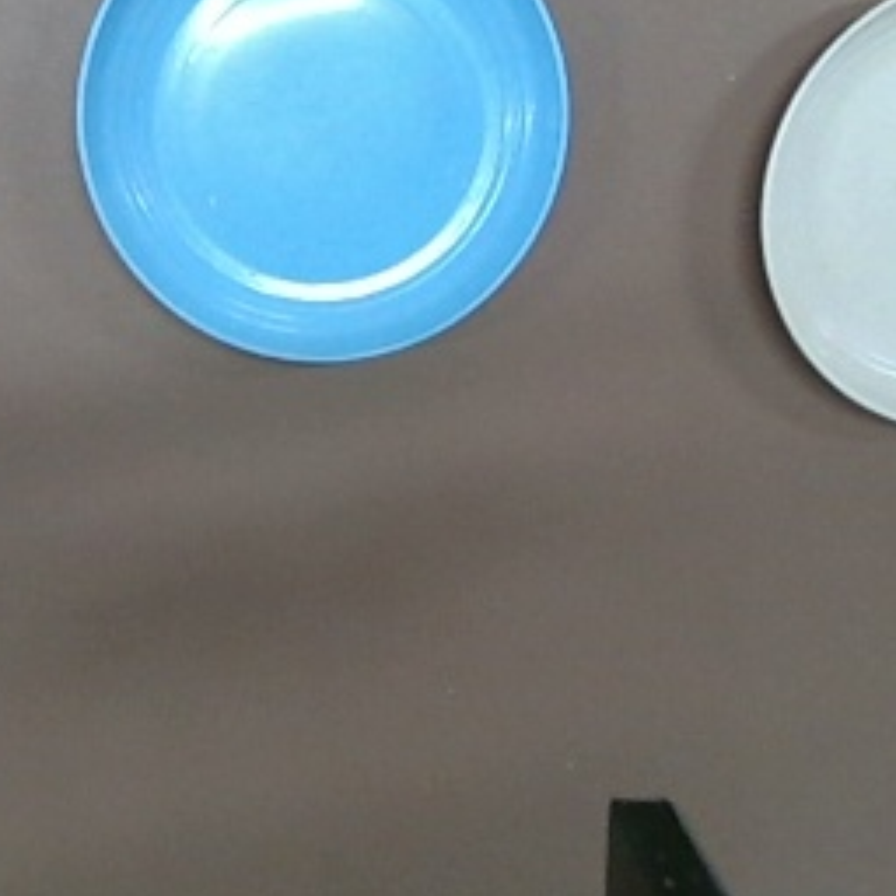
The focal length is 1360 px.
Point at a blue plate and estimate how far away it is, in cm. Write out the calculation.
Position in the image: (323, 92)
Endpoints: (78, 113), (568, 113)
Size in pixels = 568 - 78 = 490 px
Actual size ≈ 19.9 cm
Distance = focal length · actual size / size in pixels = 1360 · 19.9 / 490 = 55.2 cm
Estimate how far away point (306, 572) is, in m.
0.600
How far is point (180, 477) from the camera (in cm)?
58.9
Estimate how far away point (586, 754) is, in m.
0.626
